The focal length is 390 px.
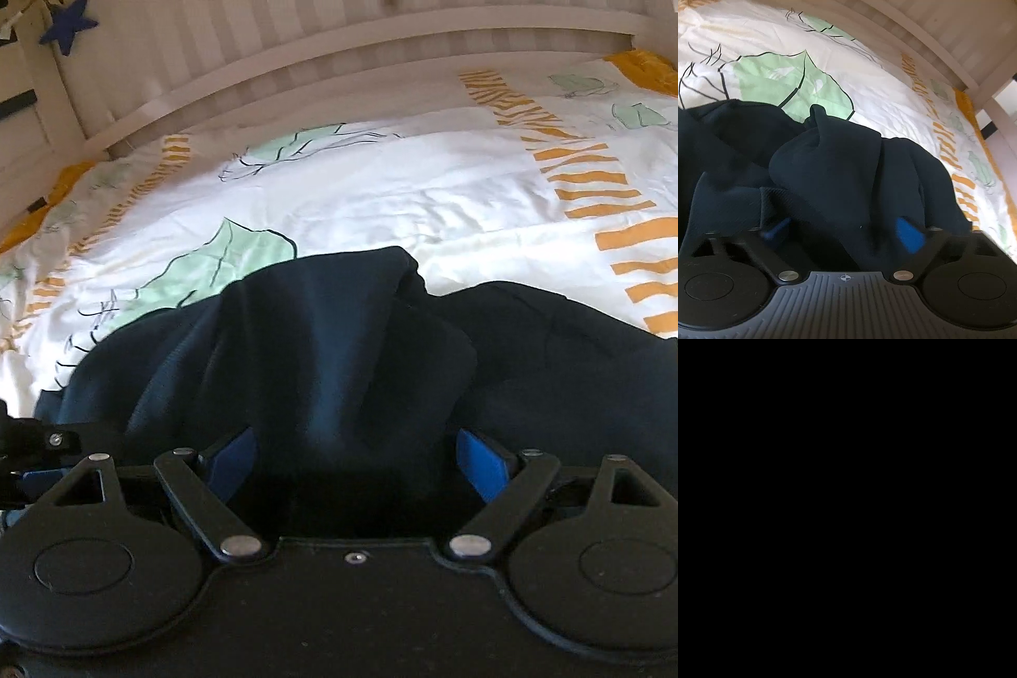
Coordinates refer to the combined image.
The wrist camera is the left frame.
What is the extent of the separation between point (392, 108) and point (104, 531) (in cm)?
80.0

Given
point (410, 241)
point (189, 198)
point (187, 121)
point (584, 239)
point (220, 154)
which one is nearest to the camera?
point (584, 239)

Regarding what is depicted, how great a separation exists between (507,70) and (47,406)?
1051mm

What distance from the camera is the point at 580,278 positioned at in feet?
0.722

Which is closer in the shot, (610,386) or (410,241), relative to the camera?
(610,386)

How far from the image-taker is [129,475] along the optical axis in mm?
80

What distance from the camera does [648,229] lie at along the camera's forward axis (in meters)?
0.217

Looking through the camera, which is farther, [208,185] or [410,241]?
[208,185]

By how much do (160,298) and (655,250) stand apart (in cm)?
47.7

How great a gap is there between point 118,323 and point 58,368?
84mm

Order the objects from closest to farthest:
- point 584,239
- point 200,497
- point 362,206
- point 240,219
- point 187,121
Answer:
point 200,497 < point 584,239 < point 362,206 < point 240,219 < point 187,121

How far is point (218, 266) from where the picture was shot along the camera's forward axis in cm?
40.7

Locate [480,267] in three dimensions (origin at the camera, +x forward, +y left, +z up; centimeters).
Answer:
(26.0, -10.0, 5.1)

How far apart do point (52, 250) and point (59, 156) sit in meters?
0.609

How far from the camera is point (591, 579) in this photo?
0.132 ft

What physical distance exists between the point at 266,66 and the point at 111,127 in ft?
1.853

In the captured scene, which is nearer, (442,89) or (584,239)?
(584,239)

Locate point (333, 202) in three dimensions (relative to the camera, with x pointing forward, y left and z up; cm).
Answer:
(42.8, 0.8, 15.7)

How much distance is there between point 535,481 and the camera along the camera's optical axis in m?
0.073

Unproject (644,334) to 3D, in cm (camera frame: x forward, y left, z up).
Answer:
(15.8, -16.1, 0.3)

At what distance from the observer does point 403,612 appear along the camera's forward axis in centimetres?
4.3

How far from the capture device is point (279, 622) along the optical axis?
4.1 cm

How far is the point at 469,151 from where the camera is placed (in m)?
0.412
